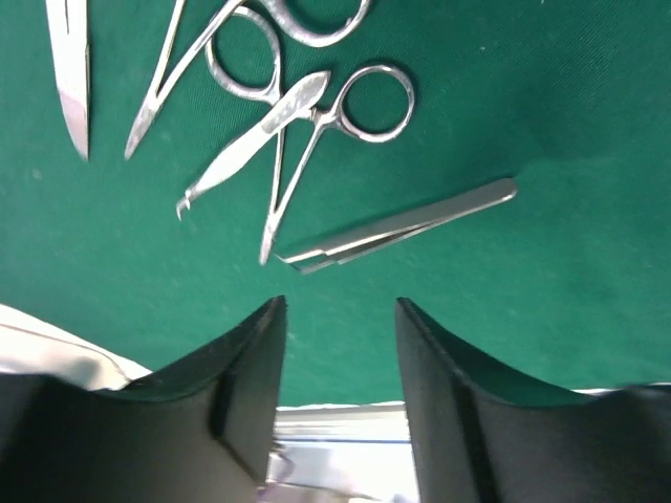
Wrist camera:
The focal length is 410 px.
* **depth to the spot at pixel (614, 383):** 24 cm
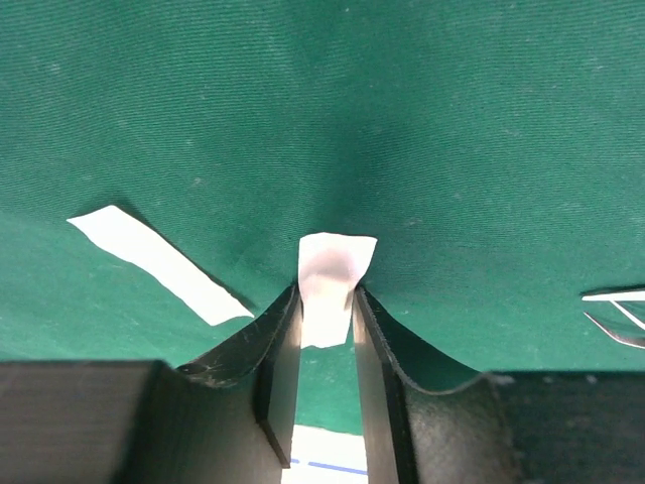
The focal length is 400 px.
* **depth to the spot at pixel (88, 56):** 9 cm
